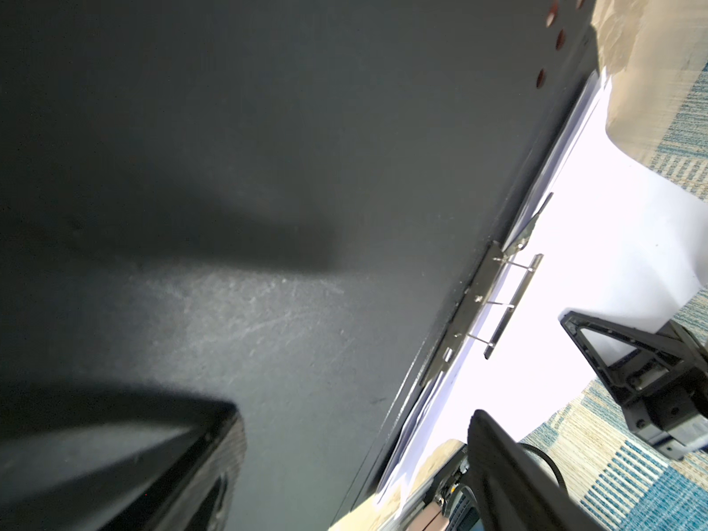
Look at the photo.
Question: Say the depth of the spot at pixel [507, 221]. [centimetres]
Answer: Around 15.8 centimetres.

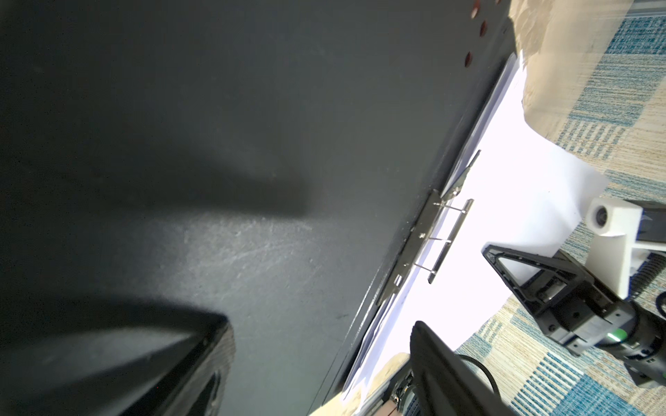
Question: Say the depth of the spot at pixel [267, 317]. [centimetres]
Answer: Around 9.9 centimetres.

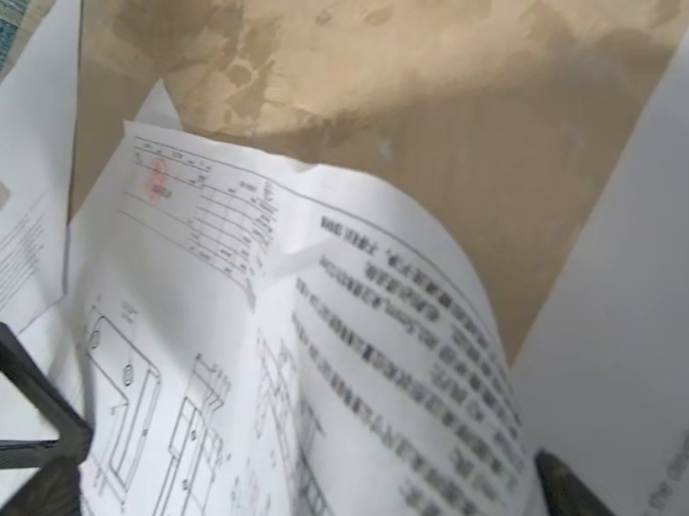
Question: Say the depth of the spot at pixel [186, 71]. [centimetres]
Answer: Around 28.3 centimetres.

